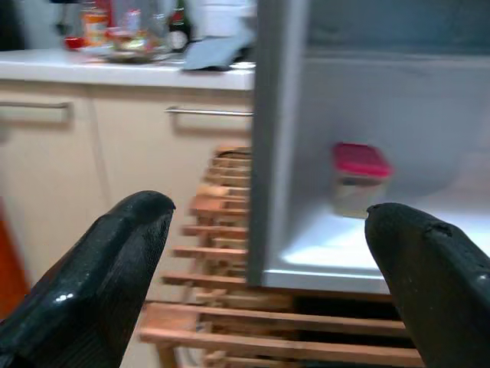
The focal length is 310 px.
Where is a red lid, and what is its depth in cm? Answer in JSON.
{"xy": [353, 159], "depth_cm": 36.0}
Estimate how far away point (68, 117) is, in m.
0.721
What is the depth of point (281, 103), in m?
0.248
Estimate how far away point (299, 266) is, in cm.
31.4
